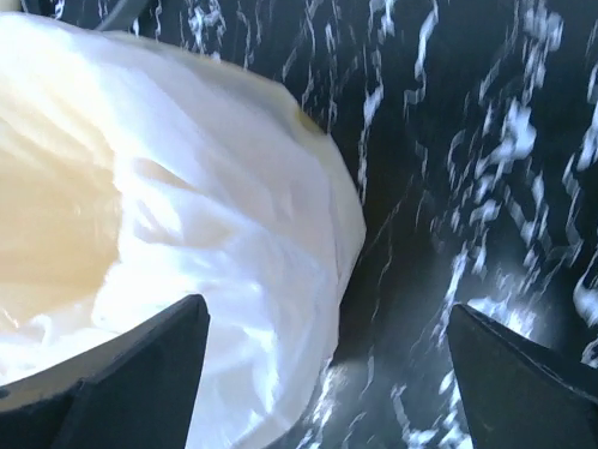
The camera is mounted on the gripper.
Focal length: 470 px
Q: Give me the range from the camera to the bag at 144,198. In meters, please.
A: Somewhere near 0.203 meters.
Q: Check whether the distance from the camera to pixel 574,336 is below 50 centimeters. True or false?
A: True
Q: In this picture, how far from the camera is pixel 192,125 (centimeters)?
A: I'd estimate 22.4 centimeters.
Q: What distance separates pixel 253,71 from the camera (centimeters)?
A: The camera is 48.4 centimeters from pixel 253,71.
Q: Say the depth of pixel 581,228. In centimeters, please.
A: It's 33.1 centimeters away.
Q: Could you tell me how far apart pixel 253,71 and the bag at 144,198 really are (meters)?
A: Somewhere around 0.316 meters.
